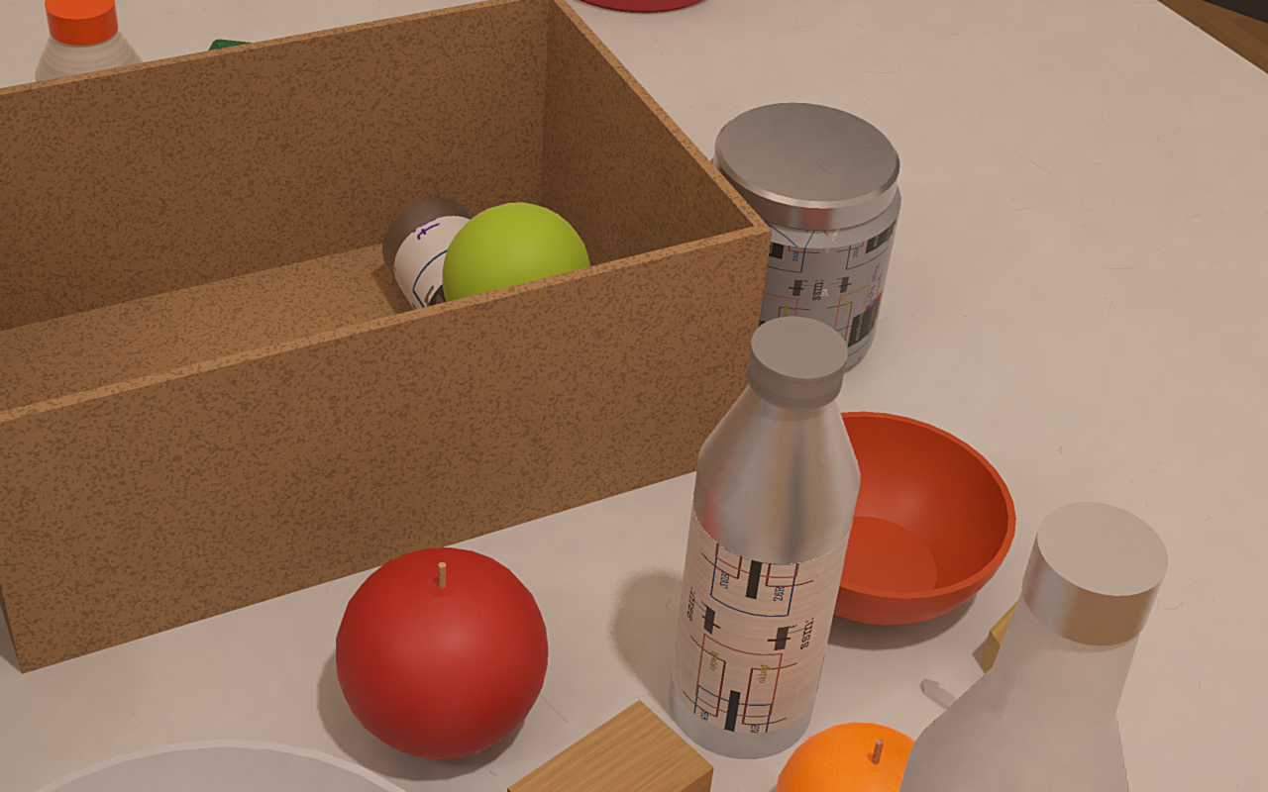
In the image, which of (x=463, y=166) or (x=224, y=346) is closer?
(x=224, y=346)

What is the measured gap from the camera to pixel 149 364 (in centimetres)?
78.4

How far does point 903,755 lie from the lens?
1.928 ft

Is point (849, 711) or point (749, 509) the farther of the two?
point (849, 711)

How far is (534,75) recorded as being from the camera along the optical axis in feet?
2.757

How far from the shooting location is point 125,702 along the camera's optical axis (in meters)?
0.650

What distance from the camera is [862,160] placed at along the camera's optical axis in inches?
30.31

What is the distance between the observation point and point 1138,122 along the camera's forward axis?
99.6cm

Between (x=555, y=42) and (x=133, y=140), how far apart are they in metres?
0.193

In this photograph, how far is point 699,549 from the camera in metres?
0.599

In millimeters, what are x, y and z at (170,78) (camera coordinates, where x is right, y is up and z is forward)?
(-194, 133, 755)

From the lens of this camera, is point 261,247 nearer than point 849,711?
No

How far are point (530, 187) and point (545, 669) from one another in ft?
1.051

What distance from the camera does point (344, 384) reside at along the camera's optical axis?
639 mm

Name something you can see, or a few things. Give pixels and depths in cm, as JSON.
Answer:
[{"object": "jar", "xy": [818, 211], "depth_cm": 74.6}, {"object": "bottle", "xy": [766, 547], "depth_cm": 57.8}]

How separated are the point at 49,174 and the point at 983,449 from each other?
1.363ft

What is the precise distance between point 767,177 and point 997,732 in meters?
0.358

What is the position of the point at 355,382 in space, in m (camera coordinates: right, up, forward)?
(-0.099, 0.005, 0.641)
